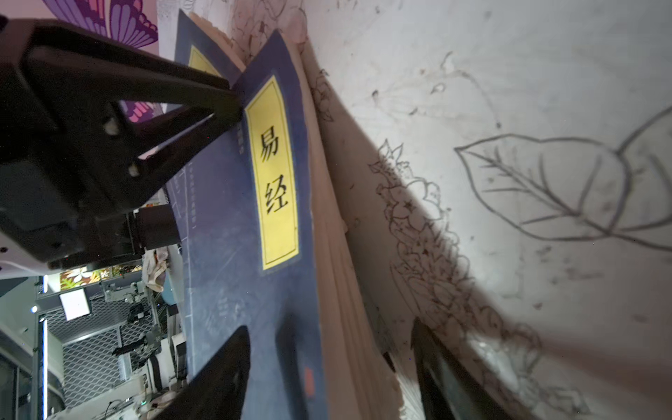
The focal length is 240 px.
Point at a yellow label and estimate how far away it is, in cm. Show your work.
Position in the image: (264, 111)
Edge pixels: (263, 86), (283, 262)
Span in pixels = sqrt((283 - 263)**2 + (262 - 86)**2) = 177 px
Real span ~ 8.9 cm
Depth = focal length * real span / span in pixels = 240 * 8.9 / 177 = 12.1 cm
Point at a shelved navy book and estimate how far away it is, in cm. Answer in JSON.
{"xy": [257, 274], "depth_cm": 12.1}
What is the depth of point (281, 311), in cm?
10.3
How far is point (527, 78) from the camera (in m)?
0.06
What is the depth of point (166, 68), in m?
0.13
